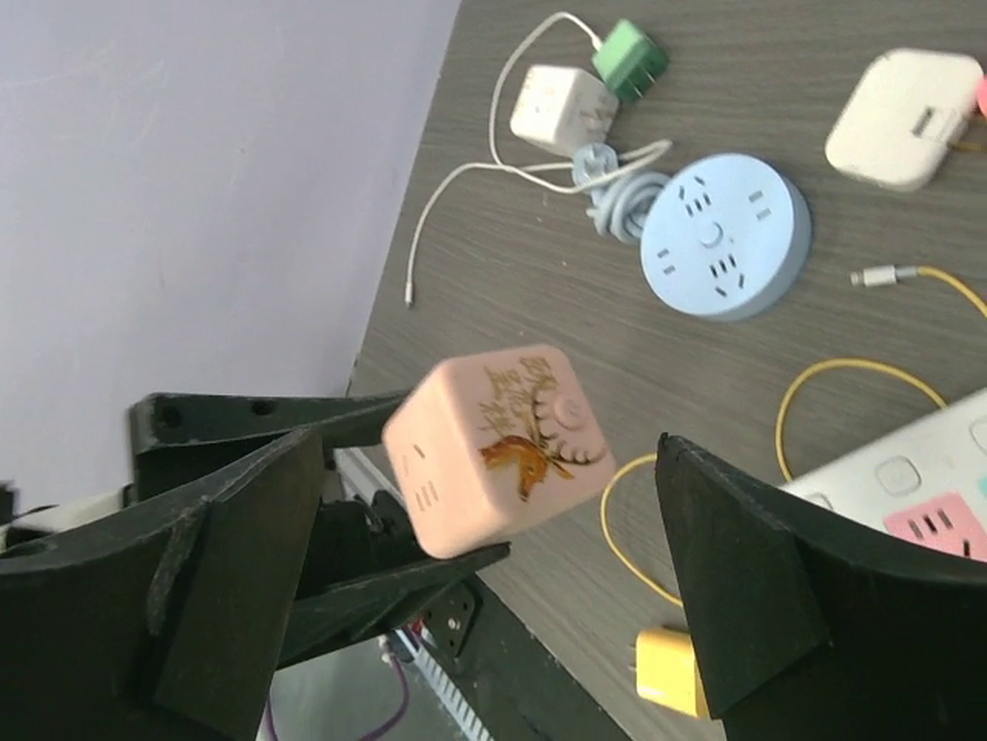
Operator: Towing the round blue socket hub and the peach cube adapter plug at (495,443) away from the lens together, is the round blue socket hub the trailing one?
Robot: no
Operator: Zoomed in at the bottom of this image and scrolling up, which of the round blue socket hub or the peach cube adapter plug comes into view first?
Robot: the peach cube adapter plug
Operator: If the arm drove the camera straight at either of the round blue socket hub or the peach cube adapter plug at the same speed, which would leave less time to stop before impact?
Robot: the peach cube adapter plug
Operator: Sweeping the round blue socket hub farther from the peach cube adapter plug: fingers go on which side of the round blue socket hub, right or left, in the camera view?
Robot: left
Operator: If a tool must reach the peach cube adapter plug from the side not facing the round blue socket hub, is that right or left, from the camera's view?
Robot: left
